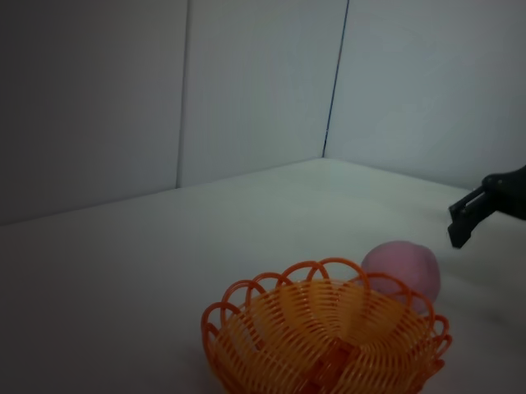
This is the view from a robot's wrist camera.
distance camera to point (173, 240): 500 millimetres
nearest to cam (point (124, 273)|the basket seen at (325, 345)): The basket seen at (325, 345)
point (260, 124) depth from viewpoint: 778 millimetres
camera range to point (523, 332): 402 millimetres
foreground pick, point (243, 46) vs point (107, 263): Point (107, 263)
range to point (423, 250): 414 millimetres
